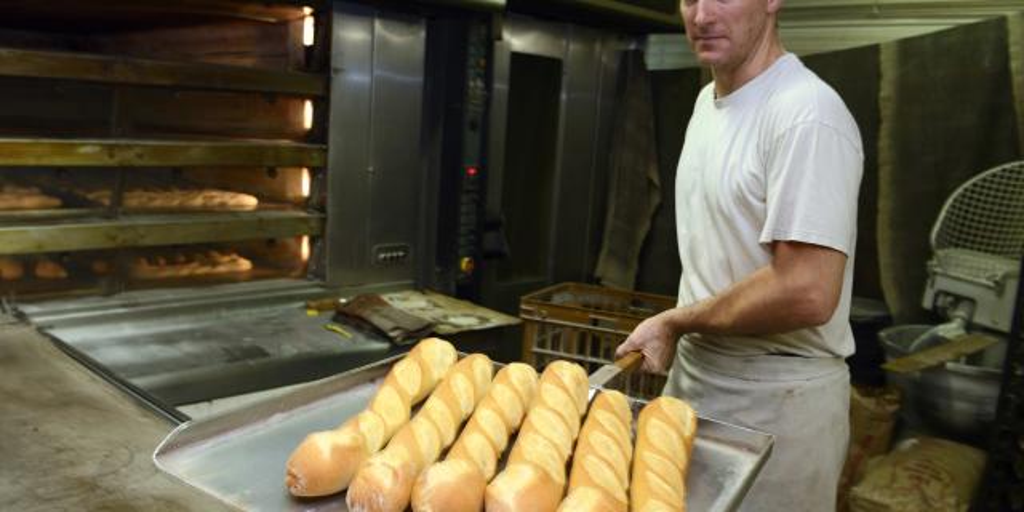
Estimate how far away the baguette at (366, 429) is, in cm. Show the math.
Endpoints: (447, 340), (292, 496)
True span ~ 36.6 cm
Apparent span = sqrt((447 - 292)**2 + (496 - 340)**2) = 220 px
Focal length ~ 810 px
Depth = focal length * true span / apparent span = 810 * 36.6 / 220 = 134.8 cm
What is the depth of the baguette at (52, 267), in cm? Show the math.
Endpoints: (33, 271), (67, 271)
True span ~ 10.2 cm
Apparent span = 67 - 33 = 34 px
Depth = focal length * true span / apparent span = 810 * 10.2 / 34 = 243.0 cm
